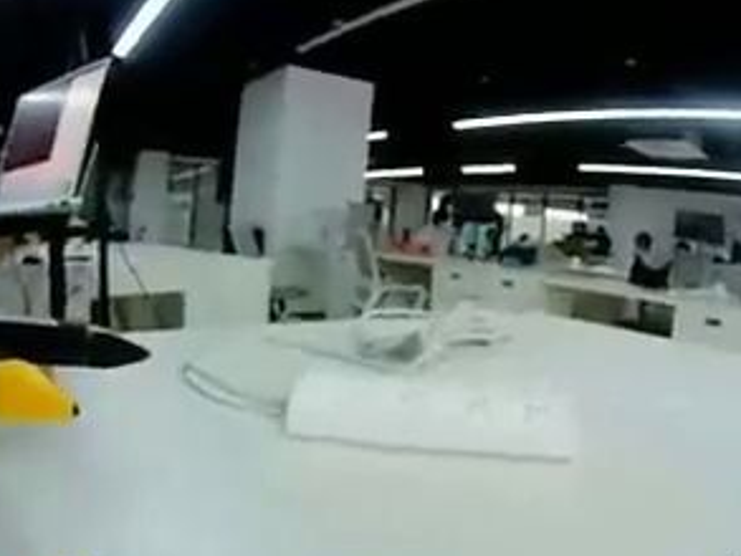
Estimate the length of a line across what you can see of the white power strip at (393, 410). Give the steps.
Real span ≈ 20.3 cm
Endpoints: (290, 402), (575, 425)
Span in pixels = sqrt((575 - 290)^2 + (425 - 402)^2) = 286 px
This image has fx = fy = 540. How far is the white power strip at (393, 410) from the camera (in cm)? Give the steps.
Distance from the camera = focal length * real span / span in pixels = 540 * 20.3 / 286 = 38.3 cm
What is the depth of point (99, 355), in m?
0.319
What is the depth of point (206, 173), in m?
5.212
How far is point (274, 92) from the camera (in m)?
4.528
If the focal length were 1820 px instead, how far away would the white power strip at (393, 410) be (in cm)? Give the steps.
Distance from the camera = focal length * real span / span in pixels = 1820 * 20.3 / 286 = 129.2 cm
